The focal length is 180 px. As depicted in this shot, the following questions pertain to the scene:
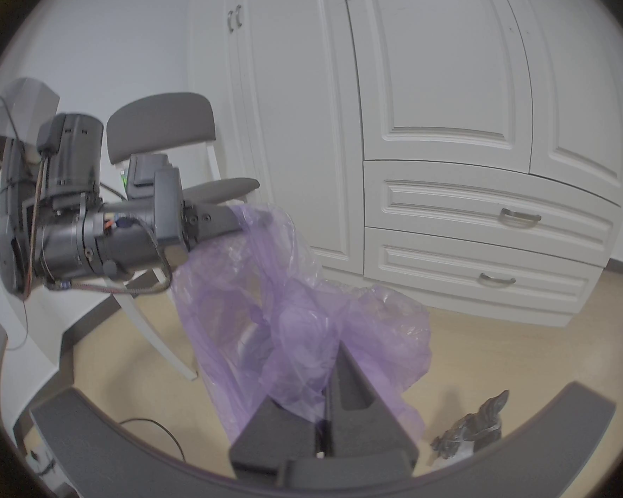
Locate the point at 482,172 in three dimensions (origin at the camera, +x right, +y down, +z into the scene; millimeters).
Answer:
(368, -163, 282)

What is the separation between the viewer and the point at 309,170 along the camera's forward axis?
514mm

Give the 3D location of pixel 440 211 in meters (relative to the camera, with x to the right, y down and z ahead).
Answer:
(0.310, -0.089, 0.377)

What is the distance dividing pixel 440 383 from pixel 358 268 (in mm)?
410

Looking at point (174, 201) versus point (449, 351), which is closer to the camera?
point (174, 201)

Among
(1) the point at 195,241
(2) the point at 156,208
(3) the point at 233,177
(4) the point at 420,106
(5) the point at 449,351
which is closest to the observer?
(2) the point at 156,208

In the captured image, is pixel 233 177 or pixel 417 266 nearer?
pixel 417 266

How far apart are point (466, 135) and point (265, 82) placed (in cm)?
56.8

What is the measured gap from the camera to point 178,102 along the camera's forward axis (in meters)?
0.43

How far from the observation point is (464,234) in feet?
1.19

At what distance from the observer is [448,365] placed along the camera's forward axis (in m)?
0.35

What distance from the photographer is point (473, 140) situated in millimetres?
262

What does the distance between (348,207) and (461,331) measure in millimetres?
508

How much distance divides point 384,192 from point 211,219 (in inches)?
16.40

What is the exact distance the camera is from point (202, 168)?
0.78 m

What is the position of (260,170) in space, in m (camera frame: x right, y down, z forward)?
(-0.182, -0.281, 0.609)

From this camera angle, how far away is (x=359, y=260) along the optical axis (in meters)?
0.58

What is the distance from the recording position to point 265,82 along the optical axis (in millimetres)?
429

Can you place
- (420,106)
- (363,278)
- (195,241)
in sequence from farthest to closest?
1. (363,278)
2. (420,106)
3. (195,241)

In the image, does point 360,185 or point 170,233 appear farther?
point 360,185

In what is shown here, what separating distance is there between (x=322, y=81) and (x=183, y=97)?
0.49 metres

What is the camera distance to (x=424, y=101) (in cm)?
27.9

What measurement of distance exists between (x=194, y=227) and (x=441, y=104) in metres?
0.48
